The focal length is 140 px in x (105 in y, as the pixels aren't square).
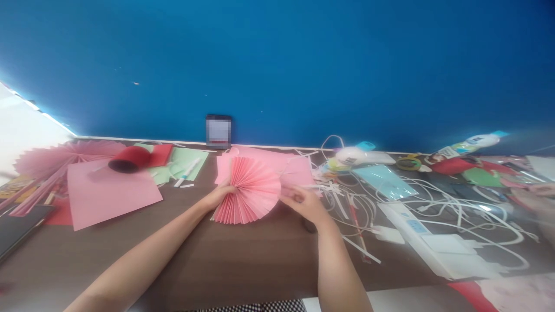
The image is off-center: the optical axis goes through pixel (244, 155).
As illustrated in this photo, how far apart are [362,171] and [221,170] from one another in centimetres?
50.7

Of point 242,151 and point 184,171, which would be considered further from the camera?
point 242,151

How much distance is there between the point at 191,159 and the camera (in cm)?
45.1

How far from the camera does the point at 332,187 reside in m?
0.43

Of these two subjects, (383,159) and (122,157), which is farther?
(383,159)

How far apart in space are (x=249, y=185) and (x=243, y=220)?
0.321 feet

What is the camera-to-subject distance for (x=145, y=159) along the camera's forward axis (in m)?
0.40

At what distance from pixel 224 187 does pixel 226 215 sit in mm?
81

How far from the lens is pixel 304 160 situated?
521 mm

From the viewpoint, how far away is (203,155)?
1.537ft

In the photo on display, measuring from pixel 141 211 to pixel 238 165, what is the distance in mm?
272

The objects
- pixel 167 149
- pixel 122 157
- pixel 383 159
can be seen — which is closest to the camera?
pixel 122 157

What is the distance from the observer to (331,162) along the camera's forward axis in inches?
15.12

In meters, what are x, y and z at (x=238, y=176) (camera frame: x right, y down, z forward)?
(-0.015, 0.069, 0.347)

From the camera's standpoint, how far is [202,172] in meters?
0.43

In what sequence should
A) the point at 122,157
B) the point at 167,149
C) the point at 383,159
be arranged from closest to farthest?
the point at 122,157 → the point at 167,149 → the point at 383,159

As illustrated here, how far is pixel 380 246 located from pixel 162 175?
1.943 ft

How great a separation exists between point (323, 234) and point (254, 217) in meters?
0.14

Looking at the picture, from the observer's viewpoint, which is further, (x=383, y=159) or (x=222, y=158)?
(x=383, y=159)

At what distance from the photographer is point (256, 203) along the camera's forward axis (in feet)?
1.08

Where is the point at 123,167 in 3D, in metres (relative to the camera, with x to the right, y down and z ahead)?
(-0.316, 0.042, 0.361)

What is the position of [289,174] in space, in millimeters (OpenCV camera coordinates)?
(153, 83, 463)

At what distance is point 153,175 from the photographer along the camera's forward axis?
38.2 cm
